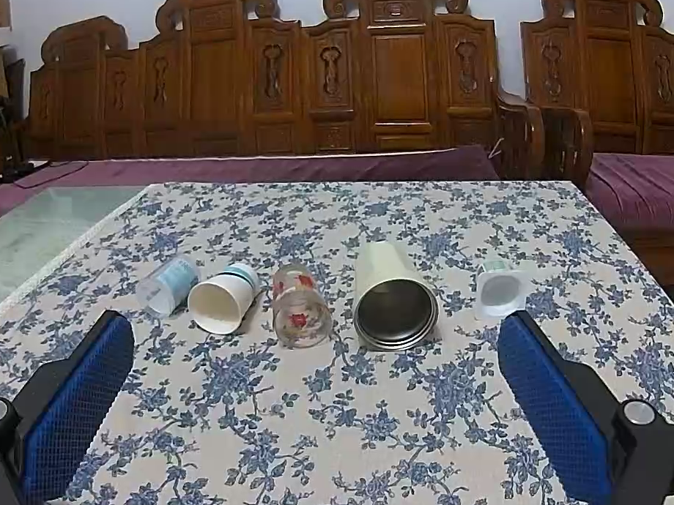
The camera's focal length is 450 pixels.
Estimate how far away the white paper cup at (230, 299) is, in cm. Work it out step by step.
Actual span ≈ 6.6 cm
Edges: (198, 283), (248, 309)
Apparent span = √((248 − 198)² + (309 − 283)²) = 56 px
Distance = focal length × actual span / apparent span = 450 × 6.6 / 56 = 53.0 cm
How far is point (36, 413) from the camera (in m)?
0.07
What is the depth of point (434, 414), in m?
0.37
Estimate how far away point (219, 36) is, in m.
1.66
